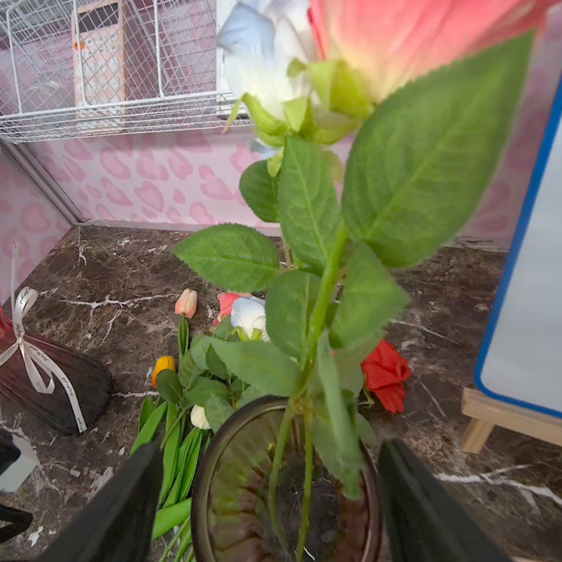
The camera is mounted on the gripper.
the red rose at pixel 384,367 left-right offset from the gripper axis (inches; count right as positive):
5.3
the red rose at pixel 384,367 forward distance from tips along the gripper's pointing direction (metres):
0.216
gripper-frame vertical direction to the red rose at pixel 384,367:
down
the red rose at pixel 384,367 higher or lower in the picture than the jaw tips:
higher
